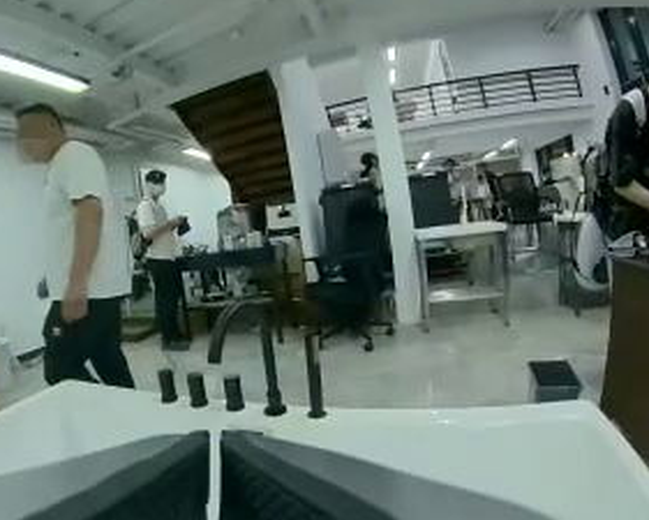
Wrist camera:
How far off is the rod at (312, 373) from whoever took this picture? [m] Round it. 0.8
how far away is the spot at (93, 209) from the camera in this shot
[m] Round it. 1.0
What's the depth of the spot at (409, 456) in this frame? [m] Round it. 0.7
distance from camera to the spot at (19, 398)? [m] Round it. 1.9
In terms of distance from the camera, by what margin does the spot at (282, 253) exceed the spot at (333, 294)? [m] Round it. 0.5
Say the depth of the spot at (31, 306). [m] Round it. 2.9
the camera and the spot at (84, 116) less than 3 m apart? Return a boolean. false
